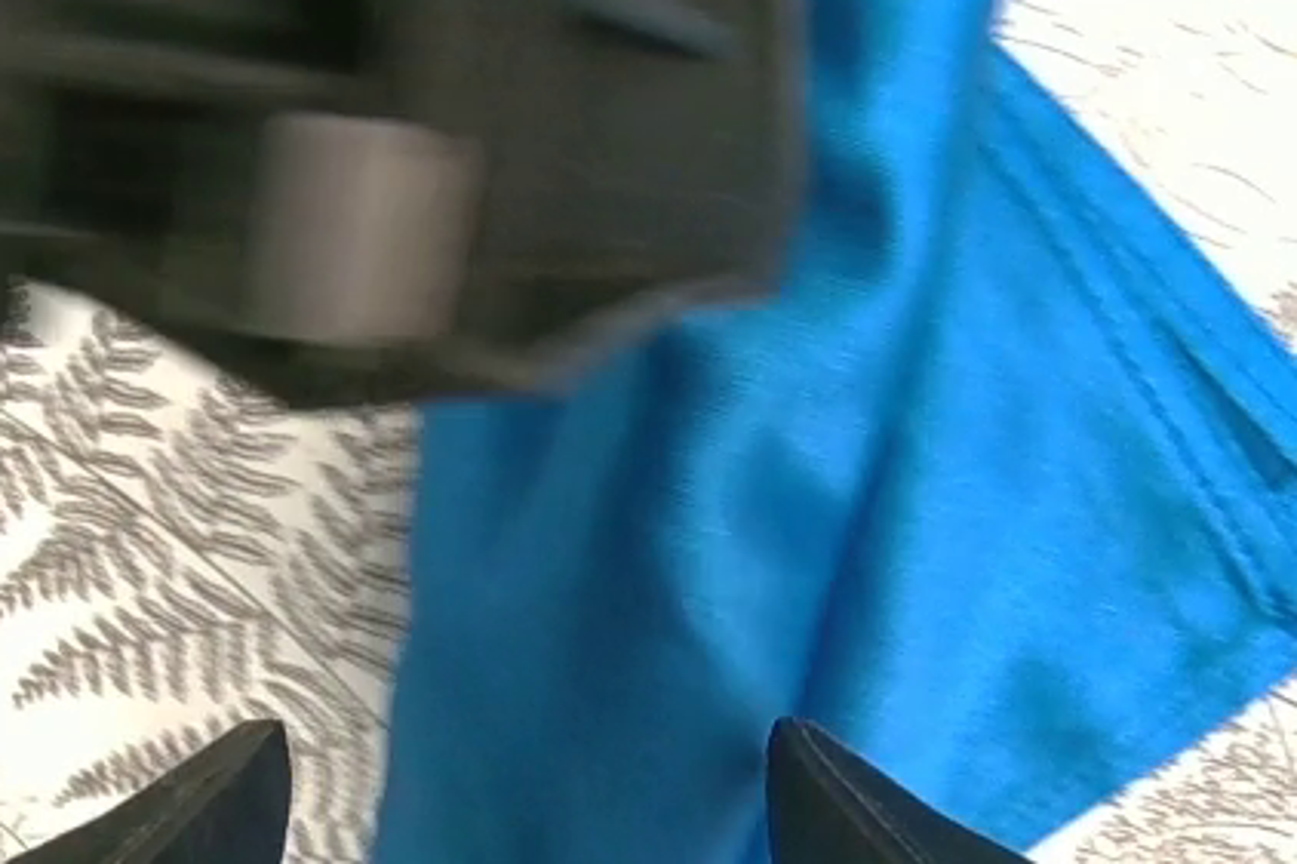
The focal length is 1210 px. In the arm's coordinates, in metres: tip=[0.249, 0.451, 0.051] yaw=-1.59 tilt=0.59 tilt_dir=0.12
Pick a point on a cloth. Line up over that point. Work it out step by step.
Cloth: pixel (981, 502)
Going straight down, the gripper lands at: (528, 733)
Offset right in the picture ~ 0.058 m
Offset up in the picture ~ 0.027 m
Picture right, in the arm's axes = (cos(yaw), sin(yaw)) = (cos(-1.59), sin(-1.59)) = (-0.019, -1.000)
Picture up, in the arm's axes = (-sin(yaw), cos(yaw)) = (1.000, -0.019)
Move = offset right * picture right + offset up * picture up = 0.058 * (-0.019, -1.000) + 0.027 * (1.000, -0.019) = (0.026, -0.059) m
Goal = tip + move = (0.249, 0.451) + (0.026, -0.059) = (0.275, 0.392) m
Length of the move = sqrt(0.026**2 + (-0.059)**2) = 0.064 m
Lined up before moving (within 0.02 m)? 0.064 >= 0.02, so no
